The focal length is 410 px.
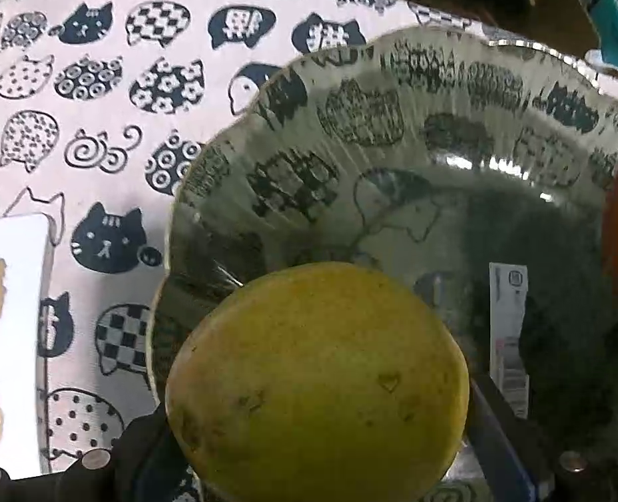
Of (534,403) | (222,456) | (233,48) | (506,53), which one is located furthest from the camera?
(233,48)

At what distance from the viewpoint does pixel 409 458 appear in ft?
0.236

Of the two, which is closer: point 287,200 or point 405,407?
point 405,407

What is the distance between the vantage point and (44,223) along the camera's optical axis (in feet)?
0.550

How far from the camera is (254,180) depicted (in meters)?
0.183

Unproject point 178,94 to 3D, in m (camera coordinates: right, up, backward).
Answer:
(-0.069, 0.082, -0.195)

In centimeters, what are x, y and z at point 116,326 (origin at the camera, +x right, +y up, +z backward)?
(-8.4, -3.2, -16.3)

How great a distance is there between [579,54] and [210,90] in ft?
1.423

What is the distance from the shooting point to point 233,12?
20.4 centimetres

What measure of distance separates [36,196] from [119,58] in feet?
0.295

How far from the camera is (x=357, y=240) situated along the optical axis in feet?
0.595

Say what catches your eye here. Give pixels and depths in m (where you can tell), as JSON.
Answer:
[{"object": "dark glass plate", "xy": [401, 98]}, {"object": "cat-print tablecloth", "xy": [22, 112], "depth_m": 0.185}, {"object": "paper label", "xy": [508, 331], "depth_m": 0.165}, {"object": "large green-yellow pear", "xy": [318, 391], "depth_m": 0.070}]

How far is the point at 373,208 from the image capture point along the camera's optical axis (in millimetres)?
186

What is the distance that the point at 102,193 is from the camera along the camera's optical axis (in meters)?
0.181

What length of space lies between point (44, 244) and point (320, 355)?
158 millimetres

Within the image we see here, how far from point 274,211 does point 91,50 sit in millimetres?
155

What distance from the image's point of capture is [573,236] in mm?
181

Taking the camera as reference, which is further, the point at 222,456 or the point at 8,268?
the point at 8,268
